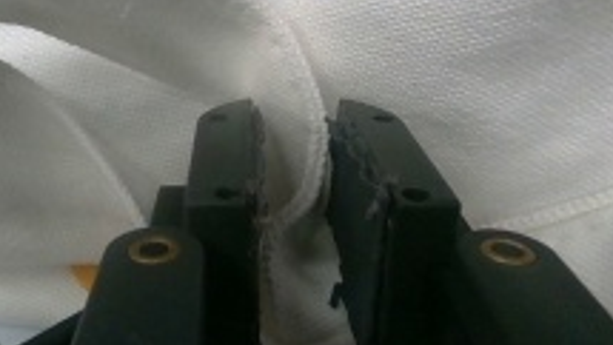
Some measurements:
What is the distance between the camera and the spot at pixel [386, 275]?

7.5 cm

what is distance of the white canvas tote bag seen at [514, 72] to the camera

10.0 cm

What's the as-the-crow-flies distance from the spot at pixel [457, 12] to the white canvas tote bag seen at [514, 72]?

1.4 cm

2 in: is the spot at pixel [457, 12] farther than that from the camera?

Yes

